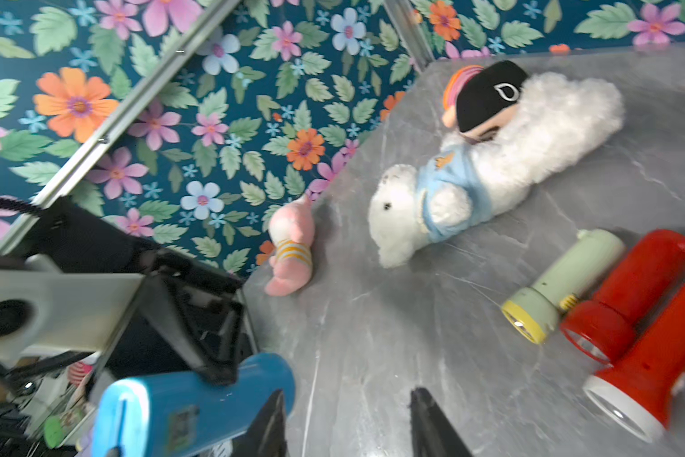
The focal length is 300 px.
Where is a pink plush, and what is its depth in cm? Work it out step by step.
Location: (291, 224)
Edges: (287, 293), (293, 201)
Span in the image = √((293 - 287)² + (293 - 201)²) = 92 px
Physical span ≈ 17.8 cm
Depth = focal length × physical span / span in the image = 300 × 17.8 / 92 = 58.0 cm
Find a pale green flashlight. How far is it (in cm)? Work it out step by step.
Location: (533, 310)
Edges: (516, 329), (614, 235)
Span in the image = √((614 - 516)² + (329 - 235)²) = 136 px
Physical span ≈ 12.4 cm
Depth = focal length × physical span / span in the image = 300 × 12.4 / 136 = 27.4 cm
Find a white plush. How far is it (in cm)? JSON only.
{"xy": [569, 115], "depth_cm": 28.3}
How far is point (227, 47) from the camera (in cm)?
59.7
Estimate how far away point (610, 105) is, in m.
0.27
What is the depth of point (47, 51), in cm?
48.4
